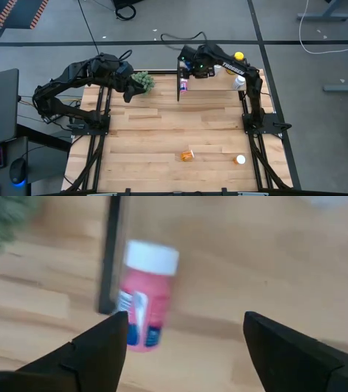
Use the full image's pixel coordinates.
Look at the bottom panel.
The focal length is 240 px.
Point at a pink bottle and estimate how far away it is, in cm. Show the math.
Location: (145, 295)
Edge pixels: (136, 351), (154, 243)
Span in pixels = sqrt((154 - 136)^2 + (351 - 243)^2) = 109 px
True span ≈ 7.9 cm
Distance = focal length * true span / span in pixels = 240 * 7.9 / 109 = 17.4 cm
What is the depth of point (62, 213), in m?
0.365
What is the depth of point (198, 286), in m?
0.197
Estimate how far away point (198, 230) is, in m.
0.190
